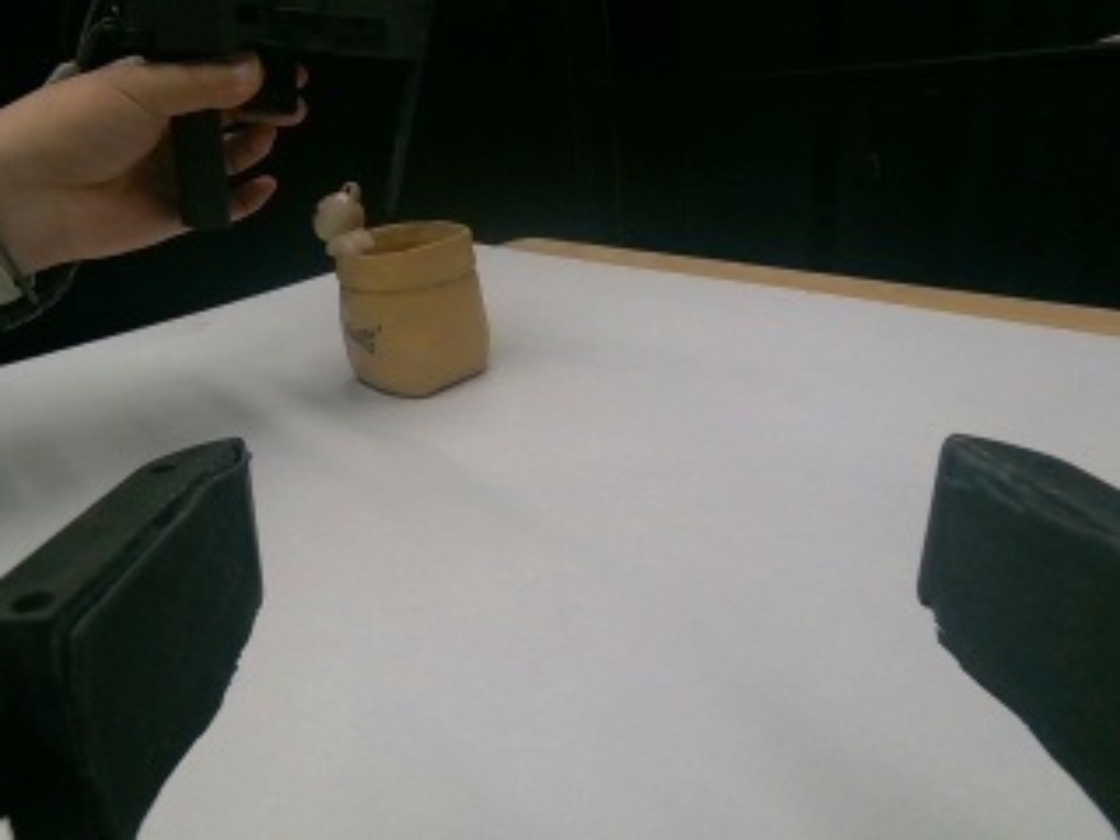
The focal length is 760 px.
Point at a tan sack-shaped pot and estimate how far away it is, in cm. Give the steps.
Location: (414, 327)
Edges: (345, 322), (482, 295)
Size in pixels = sqrt((482 - 345)^2 + (322 - 295)^2) = 140 px
Physical size: about 7.3 cm
Depth = focal length * physical size / size in pixels = 760 * 7.3 / 140 = 39.6 cm
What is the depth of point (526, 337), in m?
0.462
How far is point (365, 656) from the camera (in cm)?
22.6
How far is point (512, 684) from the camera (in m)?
0.209
